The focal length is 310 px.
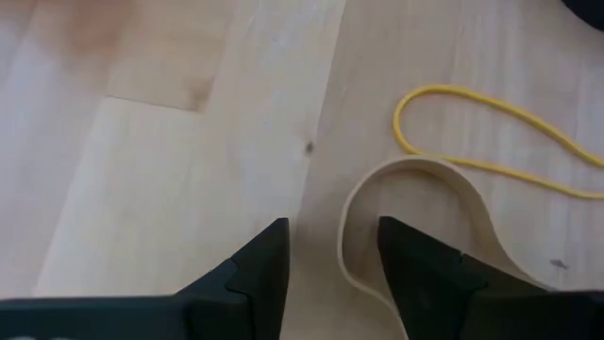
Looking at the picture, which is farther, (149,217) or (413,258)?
(149,217)

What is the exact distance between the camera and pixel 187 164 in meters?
0.12

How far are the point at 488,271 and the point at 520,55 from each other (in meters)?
0.10

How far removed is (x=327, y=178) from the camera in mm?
113

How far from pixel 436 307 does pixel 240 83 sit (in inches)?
4.07

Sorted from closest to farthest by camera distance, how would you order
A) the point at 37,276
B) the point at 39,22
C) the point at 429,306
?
the point at 429,306 < the point at 37,276 < the point at 39,22

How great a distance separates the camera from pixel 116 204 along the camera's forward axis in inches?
4.64

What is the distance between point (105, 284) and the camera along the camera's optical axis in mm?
112

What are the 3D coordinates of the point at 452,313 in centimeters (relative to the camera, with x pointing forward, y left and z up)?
(6.3, -3.1, -2.9)

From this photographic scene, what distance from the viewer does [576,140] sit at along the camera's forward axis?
0.11 metres

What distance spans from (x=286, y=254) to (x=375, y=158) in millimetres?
49

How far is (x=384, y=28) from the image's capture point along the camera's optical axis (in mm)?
125

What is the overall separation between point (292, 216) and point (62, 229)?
9.0 cm

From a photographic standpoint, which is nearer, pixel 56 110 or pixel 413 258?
pixel 413 258

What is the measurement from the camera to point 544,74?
0.12 meters

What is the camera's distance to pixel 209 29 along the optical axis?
130mm

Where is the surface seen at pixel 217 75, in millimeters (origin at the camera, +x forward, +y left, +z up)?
(126, 36, 40)
